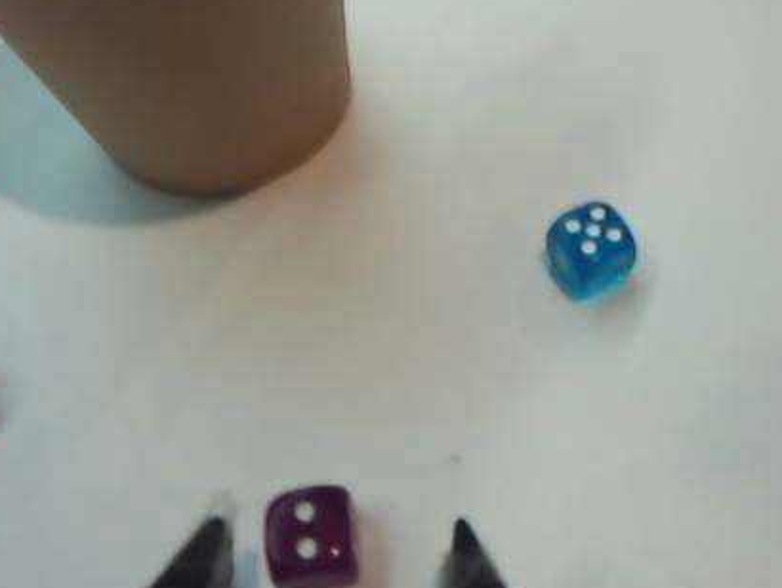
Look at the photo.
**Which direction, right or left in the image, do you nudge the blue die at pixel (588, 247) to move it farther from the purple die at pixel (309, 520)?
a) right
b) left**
a) right

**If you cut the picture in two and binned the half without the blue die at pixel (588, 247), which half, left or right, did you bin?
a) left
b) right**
a) left

